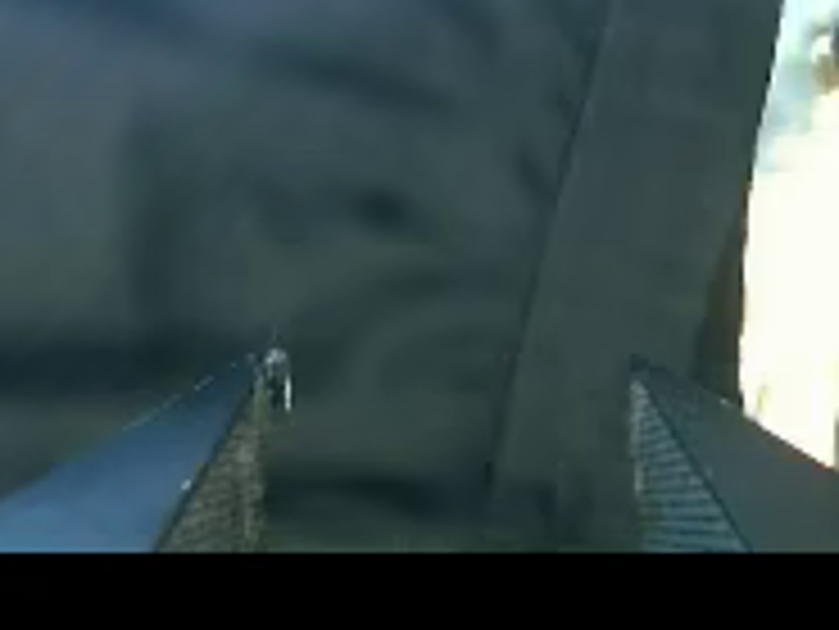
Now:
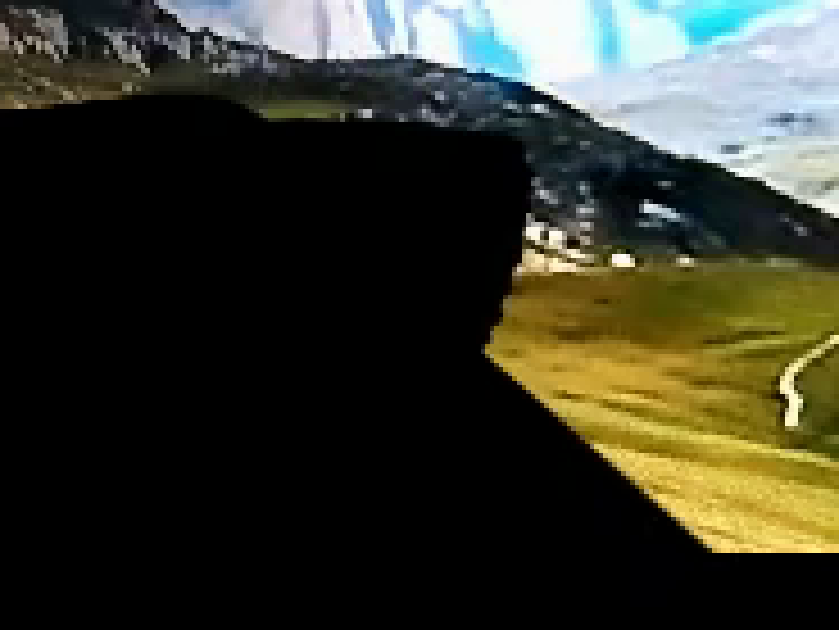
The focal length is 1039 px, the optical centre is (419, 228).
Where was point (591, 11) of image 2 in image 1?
out of view
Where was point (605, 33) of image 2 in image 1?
out of view
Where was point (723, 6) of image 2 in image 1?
out of view
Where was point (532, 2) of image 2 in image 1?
out of view
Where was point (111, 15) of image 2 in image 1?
out of view
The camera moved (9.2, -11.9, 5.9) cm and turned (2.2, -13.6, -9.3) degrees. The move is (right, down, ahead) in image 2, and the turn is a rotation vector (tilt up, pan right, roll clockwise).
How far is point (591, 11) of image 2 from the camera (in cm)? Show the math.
In image 1: out of view, so can't triangulate
Estimated depth: about 25.4 cm
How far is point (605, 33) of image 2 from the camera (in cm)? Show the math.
In image 1: out of view, so can't triangulate
Estimated depth: about 25.3 cm
